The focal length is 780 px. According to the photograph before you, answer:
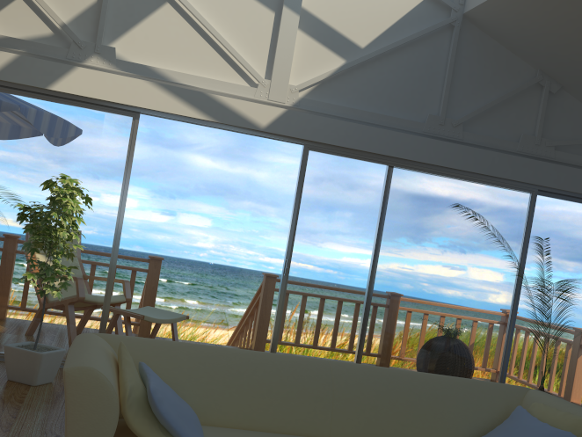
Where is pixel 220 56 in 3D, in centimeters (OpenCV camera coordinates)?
(-54, -123, 604)

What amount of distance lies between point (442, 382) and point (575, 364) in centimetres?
338

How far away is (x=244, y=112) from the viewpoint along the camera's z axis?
19.6 feet

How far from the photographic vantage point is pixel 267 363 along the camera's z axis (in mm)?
3680

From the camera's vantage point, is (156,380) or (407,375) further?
(407,375)

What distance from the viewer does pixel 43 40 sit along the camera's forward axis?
5754 millimetres

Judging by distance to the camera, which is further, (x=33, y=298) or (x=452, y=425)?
(x=33, y=298)

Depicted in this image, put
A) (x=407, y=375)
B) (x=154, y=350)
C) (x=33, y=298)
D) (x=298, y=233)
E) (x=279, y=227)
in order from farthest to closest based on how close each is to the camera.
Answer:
(x=279, y=227) → (x=298, y=233) → (x=33, y=298) → (x=407, y=375) → (x=154, y=350)

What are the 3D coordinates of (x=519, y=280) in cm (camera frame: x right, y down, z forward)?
(193, 52, 656)

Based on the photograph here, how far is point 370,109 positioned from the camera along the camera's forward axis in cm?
630

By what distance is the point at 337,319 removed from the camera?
6.23m

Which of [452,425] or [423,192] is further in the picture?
[423,192]

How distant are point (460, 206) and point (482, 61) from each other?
1.38 m

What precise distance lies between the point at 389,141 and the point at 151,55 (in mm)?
1952

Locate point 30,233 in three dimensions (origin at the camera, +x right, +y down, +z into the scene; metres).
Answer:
(-1.72, 0.10, 5.15)

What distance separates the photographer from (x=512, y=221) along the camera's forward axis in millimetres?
6553

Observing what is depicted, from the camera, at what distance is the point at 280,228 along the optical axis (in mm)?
12725

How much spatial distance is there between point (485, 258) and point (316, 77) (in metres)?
2.06

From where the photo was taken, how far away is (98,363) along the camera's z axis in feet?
9.59

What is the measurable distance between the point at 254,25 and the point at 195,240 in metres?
6.85

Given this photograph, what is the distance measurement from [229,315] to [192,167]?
2454 mm

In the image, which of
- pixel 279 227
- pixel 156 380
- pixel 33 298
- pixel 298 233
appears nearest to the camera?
pixel 156 380

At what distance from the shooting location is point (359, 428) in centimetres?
365
